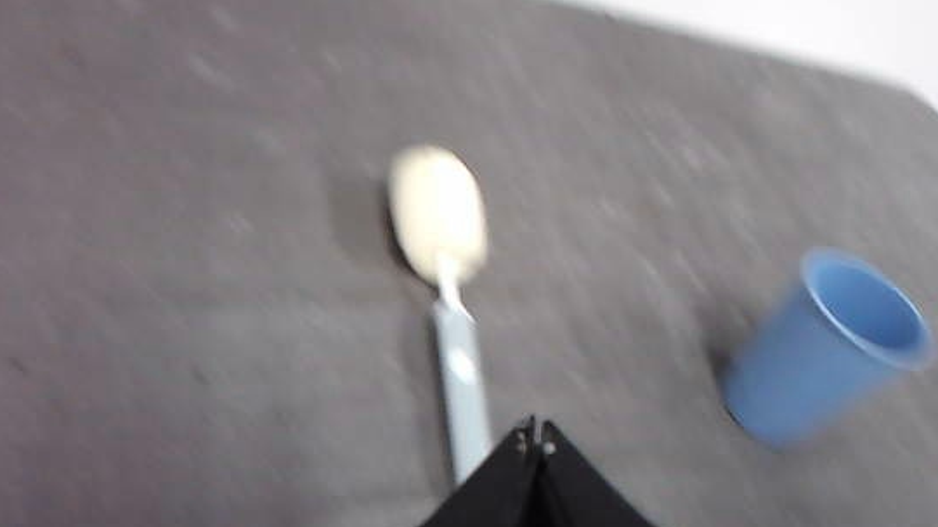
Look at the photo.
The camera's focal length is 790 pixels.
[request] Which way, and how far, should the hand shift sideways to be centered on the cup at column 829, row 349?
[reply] Right: 16.3 cm.
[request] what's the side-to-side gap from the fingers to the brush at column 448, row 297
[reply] Left: 4.9 cm.
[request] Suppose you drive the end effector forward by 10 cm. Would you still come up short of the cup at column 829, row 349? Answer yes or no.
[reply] Yes.
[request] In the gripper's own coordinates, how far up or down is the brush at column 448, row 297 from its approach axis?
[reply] Down: 8.9 cm.
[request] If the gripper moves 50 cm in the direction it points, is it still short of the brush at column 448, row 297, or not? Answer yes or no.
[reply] No.
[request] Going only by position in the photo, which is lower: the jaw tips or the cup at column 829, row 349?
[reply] The jaw tips.
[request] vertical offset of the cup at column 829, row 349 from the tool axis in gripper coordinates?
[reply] Down: 11.2 cm.
